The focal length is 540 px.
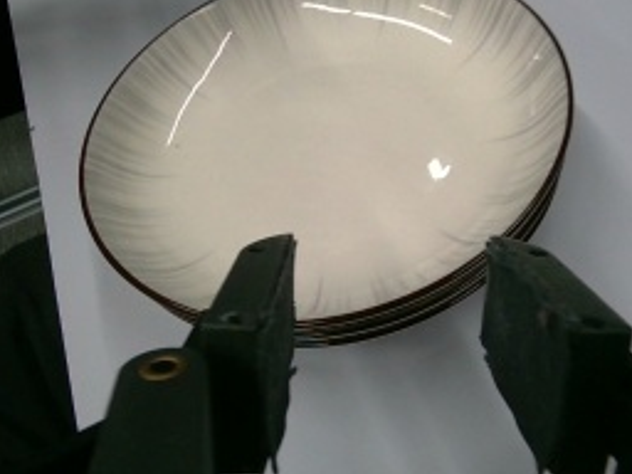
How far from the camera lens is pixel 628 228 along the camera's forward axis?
0.198 m

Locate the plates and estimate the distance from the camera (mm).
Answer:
(334,127), 238 mm

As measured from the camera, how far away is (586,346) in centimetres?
6.9

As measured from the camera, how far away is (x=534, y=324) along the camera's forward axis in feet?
0.262

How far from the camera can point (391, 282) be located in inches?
7.37

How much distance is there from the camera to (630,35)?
0.250 metres

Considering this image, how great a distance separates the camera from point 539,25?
0.194 metres

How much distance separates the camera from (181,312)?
17.2cm

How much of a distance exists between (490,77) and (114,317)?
18.3 cm

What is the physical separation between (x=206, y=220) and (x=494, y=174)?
0.378 ft

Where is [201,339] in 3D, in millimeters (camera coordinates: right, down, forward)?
(-16, 14, 75)

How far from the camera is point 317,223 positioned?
213 mm

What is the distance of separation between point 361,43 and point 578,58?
4.08 inches

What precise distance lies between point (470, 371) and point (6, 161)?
1522 mm

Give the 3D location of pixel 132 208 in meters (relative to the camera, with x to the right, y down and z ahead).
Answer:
(-0.071, -0.011, 0.212)

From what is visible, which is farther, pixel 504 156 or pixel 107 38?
pixel 107 38

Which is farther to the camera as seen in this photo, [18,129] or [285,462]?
[18,129]

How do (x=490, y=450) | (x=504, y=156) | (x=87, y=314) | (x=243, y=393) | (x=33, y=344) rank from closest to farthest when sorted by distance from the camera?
(x=243, y=393) < (x=490, y=450) < (x=504, y=156) < (x=87, y=314) < (x=33, y=344)
